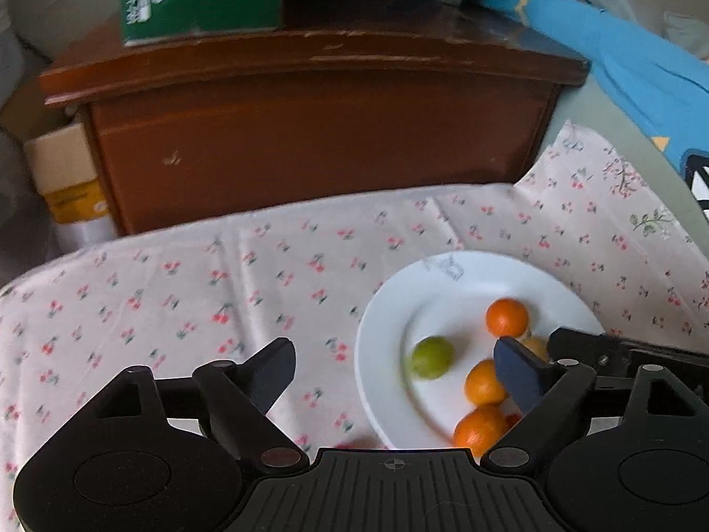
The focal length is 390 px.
Tell me how wide the green fruit at pixel x=431, y=358 is. No need to be exact. Tell me briefly.

The green fruit at pixel x=431, y=358 is roughly 27 millimetres across.

Taking depth into account, what's the distance between the white plate at pixel x=442, y=295 and the cherry-print cloth at pixel x=176, y=299? No need to be exact. Use a full sentence.

The 3D distance between the white plate at pixel x=442, y=295 and the cherry-print cloth at pixel x=176, y=299 comes to 208 millimetres.

